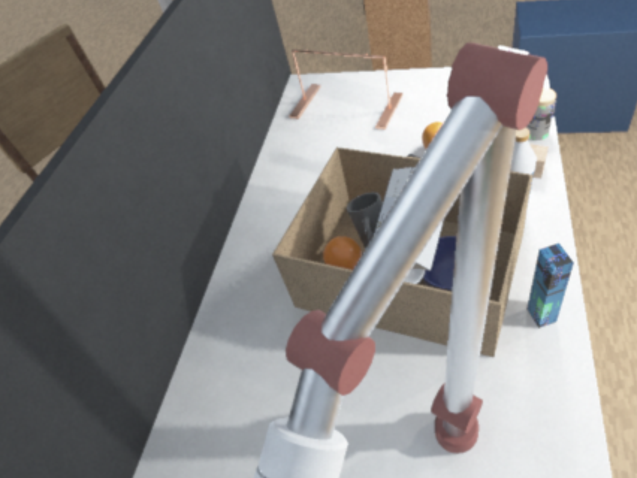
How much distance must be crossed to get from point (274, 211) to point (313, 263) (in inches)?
15.04

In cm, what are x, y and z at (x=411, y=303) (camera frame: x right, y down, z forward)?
(15.8, 11.0, 85.1)

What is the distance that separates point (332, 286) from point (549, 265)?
36.8cm

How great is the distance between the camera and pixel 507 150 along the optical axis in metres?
0.405

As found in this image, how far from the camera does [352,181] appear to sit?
113.3cm

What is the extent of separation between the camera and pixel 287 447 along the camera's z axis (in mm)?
410

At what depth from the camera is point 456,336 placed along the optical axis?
0.586m

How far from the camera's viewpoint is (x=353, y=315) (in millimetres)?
416

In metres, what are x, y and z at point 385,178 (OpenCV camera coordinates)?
(0.142, -0.128, 1.082)

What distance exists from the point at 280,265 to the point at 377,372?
0.855ft

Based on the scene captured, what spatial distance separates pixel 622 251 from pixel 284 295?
1.379m

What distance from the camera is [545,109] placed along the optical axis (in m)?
1.144

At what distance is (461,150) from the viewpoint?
1.244 feet

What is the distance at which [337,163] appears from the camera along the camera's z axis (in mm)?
1087

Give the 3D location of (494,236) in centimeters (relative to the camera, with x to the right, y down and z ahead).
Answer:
(16.7, -0.2, 47.1)

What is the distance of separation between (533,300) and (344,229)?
0.441 metres

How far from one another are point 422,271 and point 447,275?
0.290 feet

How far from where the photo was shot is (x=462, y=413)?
2.289 ft
